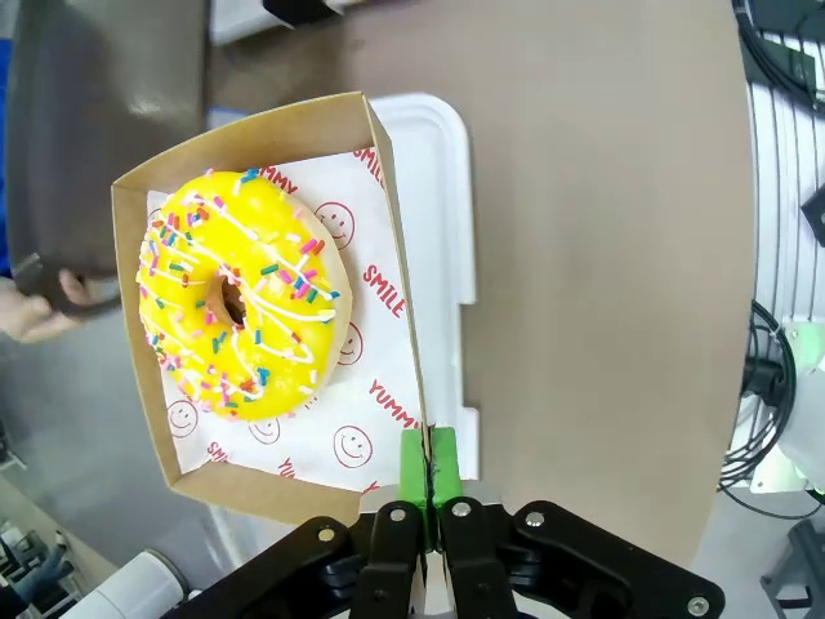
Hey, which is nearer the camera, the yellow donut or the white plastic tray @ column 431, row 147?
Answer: yellow donut
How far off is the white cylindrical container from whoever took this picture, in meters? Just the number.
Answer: 2.116
